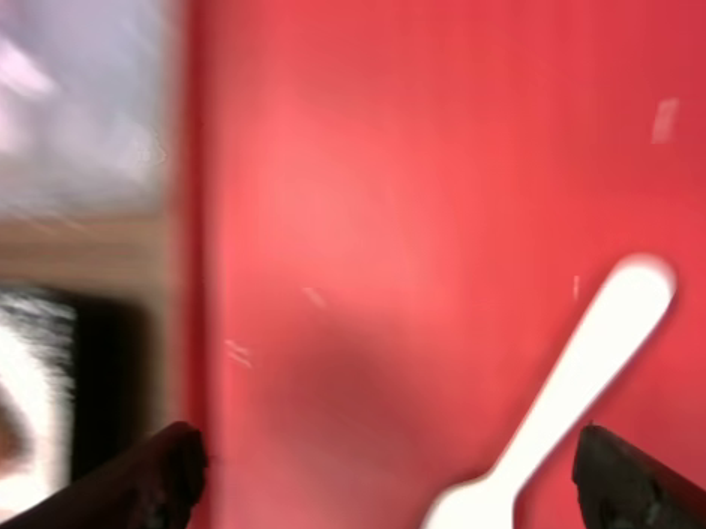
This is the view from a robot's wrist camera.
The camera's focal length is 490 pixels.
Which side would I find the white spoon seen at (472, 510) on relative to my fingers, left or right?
That's right.
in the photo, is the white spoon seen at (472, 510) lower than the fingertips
Yes.
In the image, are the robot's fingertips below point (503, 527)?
No.
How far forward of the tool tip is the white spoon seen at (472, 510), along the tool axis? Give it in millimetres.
Approximately 70 mm.
